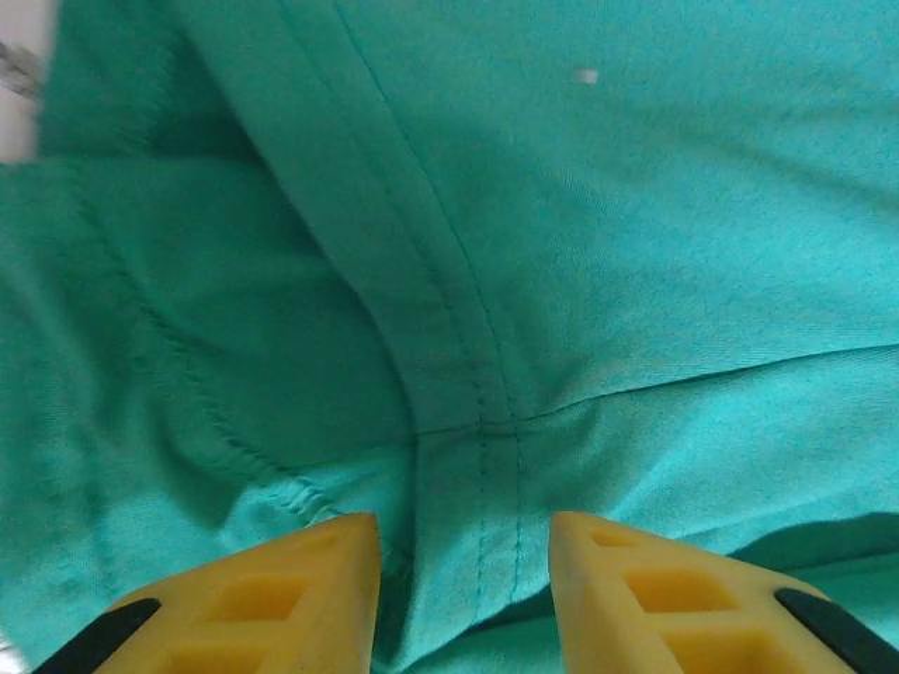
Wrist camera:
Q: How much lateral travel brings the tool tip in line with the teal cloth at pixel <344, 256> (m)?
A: 0.021 metres left or so.
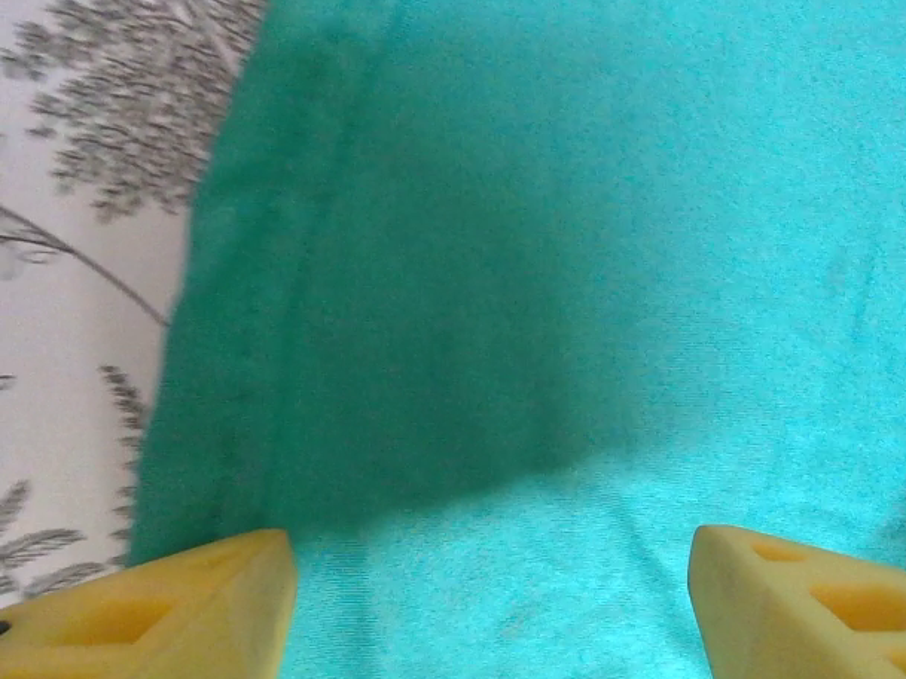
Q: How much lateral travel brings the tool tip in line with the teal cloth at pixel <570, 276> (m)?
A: 0.015 metres right or so.
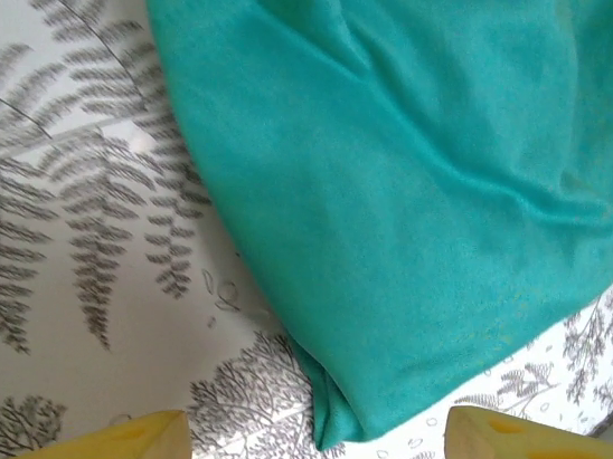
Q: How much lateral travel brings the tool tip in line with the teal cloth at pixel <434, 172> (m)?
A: 0.039 metres right or so.
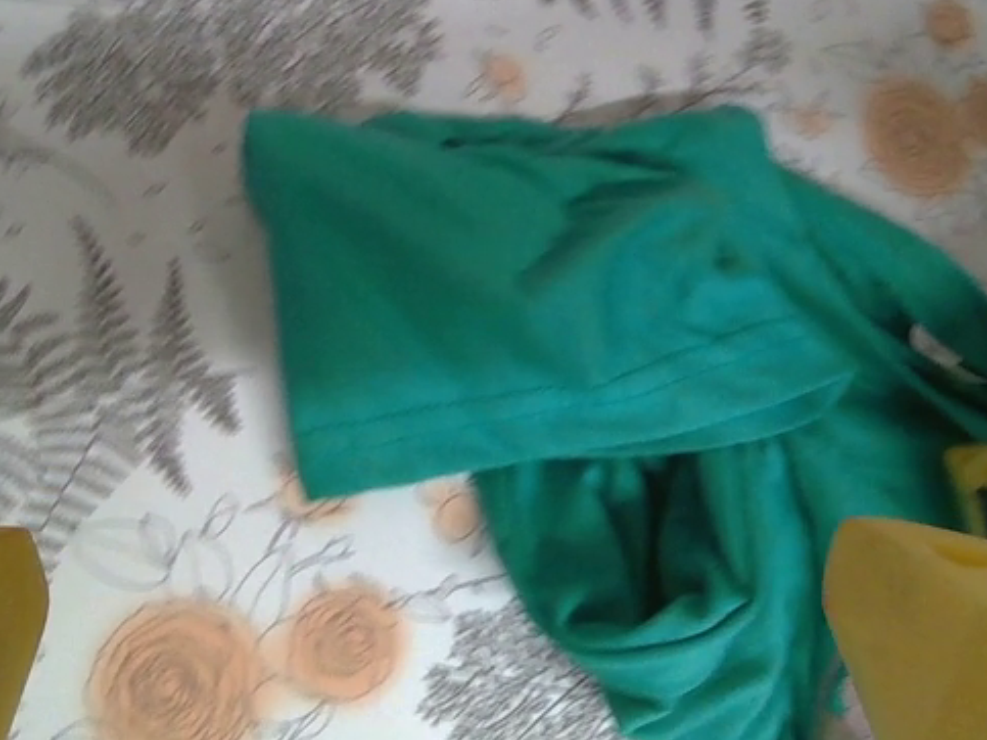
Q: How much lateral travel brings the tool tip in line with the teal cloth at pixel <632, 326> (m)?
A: 0.050 metres right or so.
